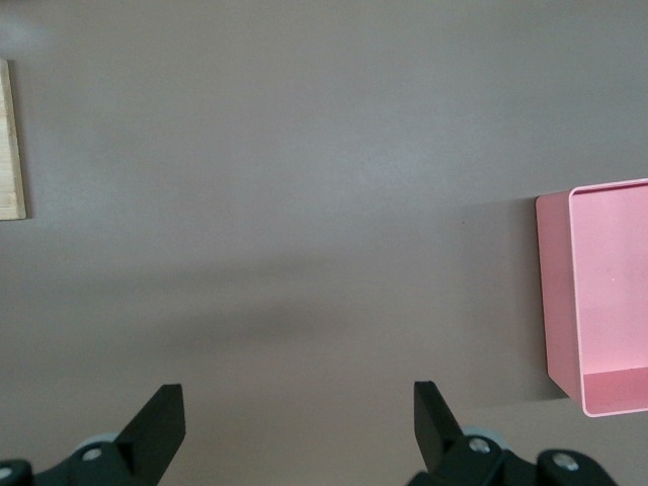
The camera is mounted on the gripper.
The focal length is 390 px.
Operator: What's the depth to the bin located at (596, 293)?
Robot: Roughly 62.4 centimetres.
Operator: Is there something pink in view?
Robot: Yes, on the right side.
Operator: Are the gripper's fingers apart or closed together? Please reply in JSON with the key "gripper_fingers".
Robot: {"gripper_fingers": "apart"}
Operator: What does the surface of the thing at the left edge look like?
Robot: It is pale and looks like light wood with a faint grain.
